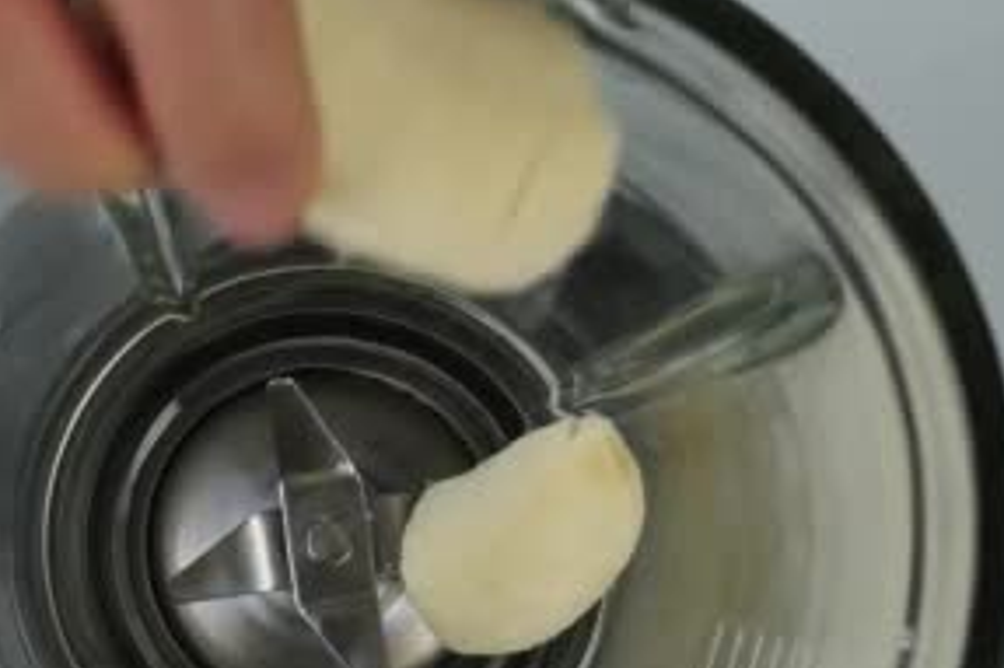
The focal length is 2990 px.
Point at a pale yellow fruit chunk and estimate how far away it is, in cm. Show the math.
Position in the image: (526, 540)
Edges: (425, 620), (631, 452)
Span in the image = √((631 - 425)² + (620 - 452)²) = 266 px
True span ≈ 3.9 cm
Distance from the camera = focal length · true span / span in the image = 2990 · 3.9 / 266 = 43.8 cm
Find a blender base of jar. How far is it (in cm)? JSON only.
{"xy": [285, 543], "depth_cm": 49.2}
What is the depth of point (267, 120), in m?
0.37
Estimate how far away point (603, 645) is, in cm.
48.3
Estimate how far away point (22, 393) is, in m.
0.49
